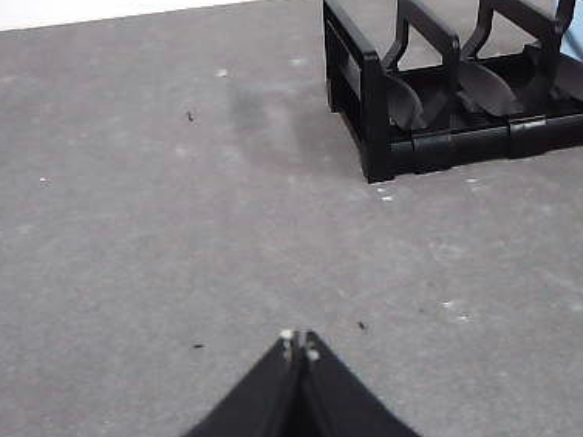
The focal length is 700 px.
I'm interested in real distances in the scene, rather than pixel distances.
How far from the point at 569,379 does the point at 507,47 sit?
368 millimetres

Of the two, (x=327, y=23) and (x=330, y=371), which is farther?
(x=327, y=23)

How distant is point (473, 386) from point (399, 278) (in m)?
0.074

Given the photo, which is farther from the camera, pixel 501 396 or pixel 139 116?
pixel 139 116

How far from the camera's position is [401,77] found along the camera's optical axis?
0.498 meters

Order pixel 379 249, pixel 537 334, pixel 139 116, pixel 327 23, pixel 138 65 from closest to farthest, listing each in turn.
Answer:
pixel 537 334, pixel 379 249, pixel 327 23, pixel 139 116, pixel 138 65

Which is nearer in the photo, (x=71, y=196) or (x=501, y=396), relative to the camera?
(x=501, y=396)

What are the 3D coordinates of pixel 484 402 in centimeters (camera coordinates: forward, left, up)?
(27.4, -7.5, -7.2)

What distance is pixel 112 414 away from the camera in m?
0.285

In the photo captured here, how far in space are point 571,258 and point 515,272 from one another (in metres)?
0.030

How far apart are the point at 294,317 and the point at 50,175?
221 mm

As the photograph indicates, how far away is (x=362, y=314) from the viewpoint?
0.322 m

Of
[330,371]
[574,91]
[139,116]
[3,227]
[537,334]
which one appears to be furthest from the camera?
[139,116]

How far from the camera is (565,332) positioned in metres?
0.301

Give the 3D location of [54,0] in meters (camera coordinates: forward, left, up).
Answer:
(0.728, 0.243, 0.225)

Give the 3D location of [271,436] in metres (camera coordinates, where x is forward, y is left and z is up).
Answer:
(0.093, 0.003, -0.029)

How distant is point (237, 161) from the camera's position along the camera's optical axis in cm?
45.4

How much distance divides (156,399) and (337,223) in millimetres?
144

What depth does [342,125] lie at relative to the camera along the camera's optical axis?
48.3 centimetres

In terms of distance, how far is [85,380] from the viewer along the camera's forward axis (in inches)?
11.91

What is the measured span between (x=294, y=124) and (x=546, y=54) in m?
0.170

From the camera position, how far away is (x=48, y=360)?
0.315 metres

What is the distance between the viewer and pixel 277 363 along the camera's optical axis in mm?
114
